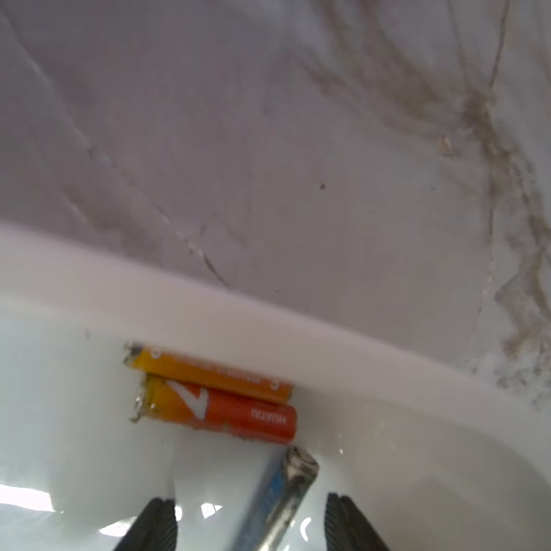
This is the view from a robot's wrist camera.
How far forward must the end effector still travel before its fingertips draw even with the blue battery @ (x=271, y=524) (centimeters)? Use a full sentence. The gripper's remaining advance to be level with the blue battery @ (x=271, y=524) is 0.8 centimeters.
